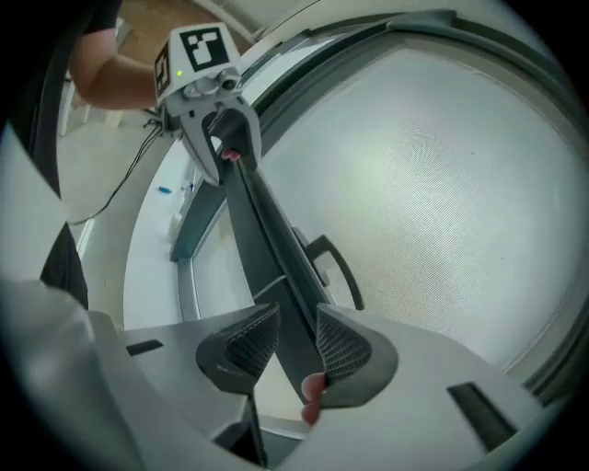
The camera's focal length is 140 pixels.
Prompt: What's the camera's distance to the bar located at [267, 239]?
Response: ~0.226 m.

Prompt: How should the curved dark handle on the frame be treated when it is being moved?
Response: Grip it firmly and move it gently.

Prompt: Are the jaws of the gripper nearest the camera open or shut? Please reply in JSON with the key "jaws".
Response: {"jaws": "open"}

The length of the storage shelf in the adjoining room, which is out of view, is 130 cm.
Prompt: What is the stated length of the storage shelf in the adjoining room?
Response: 130 cm

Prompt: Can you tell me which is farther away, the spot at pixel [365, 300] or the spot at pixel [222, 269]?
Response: The spot at pixel [222, 269].

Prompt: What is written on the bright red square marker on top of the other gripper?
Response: The marker is black and white, not red.

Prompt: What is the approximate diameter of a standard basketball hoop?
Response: A standard basketball hoop is approximately 46 centimetres (18 inches) in diameter.

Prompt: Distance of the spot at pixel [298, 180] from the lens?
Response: ~0.318 m.

